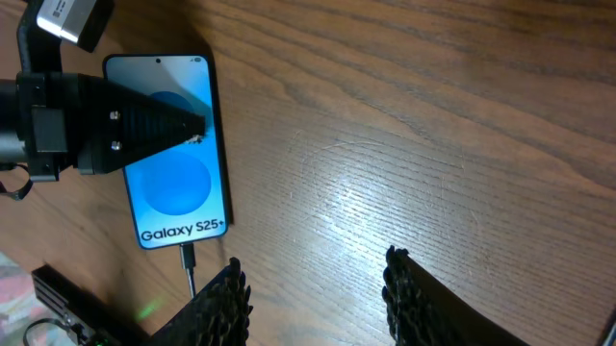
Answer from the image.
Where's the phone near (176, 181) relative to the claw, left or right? Left
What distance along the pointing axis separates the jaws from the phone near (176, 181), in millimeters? 161 mm
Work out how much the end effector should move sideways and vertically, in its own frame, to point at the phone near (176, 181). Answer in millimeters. Left 108 mm; down 44 mm
